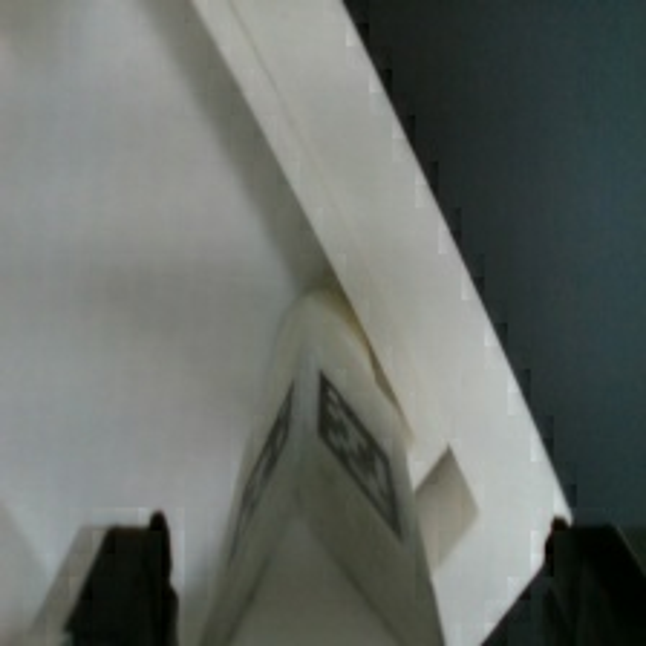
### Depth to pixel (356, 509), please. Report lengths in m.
0.077 m

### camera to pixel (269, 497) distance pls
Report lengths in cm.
7.7 cm

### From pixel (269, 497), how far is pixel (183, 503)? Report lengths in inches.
3.5 in

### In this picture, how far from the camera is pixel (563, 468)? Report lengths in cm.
16.0 cm

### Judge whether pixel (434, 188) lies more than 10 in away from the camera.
no

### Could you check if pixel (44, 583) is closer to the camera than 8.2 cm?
no

